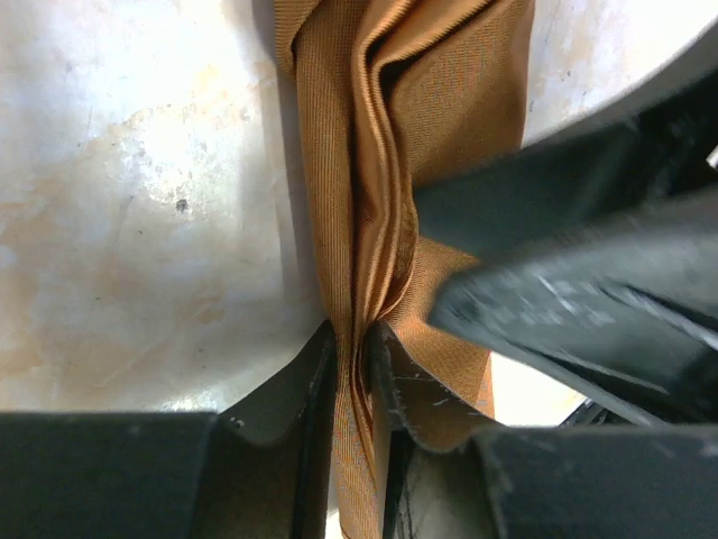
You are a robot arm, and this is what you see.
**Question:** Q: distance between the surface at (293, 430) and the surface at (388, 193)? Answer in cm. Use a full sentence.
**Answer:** The surface at (388, 193) lies at a distance from the surface at (293, 430) of about 7.4 cm.

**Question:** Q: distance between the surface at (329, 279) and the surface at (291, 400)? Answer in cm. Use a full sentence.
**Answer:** The surface at (291, 400) lies at a distance from the surface at (329, 279) of about 4.9 cm.

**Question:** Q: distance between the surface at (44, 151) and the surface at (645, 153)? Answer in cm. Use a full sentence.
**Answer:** The surface at (645, 153) lies at a distance from the surface at (44, 151) of about 14.2 cm.

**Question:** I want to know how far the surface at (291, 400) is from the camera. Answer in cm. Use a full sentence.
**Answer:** From the viewpoint of this photo, the surface at (291, 400) is 8.6 cm away.

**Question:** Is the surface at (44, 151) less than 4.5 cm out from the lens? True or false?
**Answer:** False

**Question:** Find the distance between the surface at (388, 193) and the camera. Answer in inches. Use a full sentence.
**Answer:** Seen from the camera, the surface at (388, 193) lies at a depth of 5.0 in.

